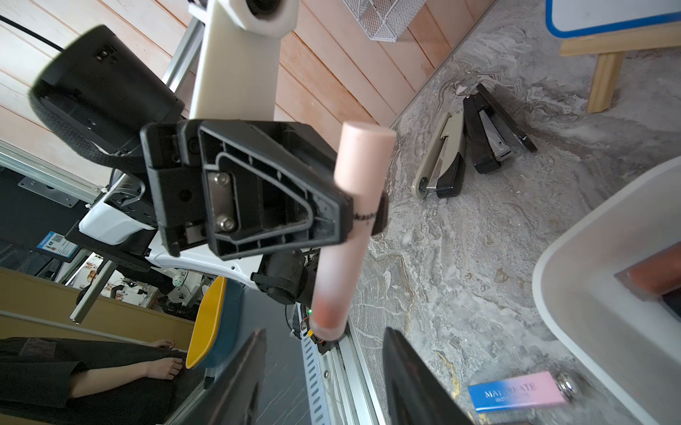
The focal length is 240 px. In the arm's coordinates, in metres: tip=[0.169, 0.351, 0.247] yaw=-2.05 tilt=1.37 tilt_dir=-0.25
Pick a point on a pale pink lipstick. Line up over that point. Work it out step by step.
Pale pink lipstick: pixel (359, 162)
Spot straight below the gripper: (530, 416)
Gap right in the image: about 0.050 m (measured parallel to the ground, though from here the point appears left of the landing spot)
Gap up in the image: about 0.032 m
Image right, in the arm's axes = (cos(yaw), sin(yaw)) = (cos(-2.05), sin(-2.05)) = (-0.461, -0.887)
Image up, in the arm's axes = (-sin(yaw), cos(yaw)) = (0.887, -0.461)
Move = gap right * image right + gap up * image up = 0.050 * (-0.461, -0.887) + 0.032 * (0.887, -0.461) = (0.005, -0.059) m
New position = tip + move = (0.169, 0.351) + (0.005, -0.059) = (0.174, 0.292) m
Length of the move = sqrt(0.005^2 + (-0.059)^2) = 0.059 m
Lined up before moving (within 0.02 m)? 0.059 >= 0.02, so no
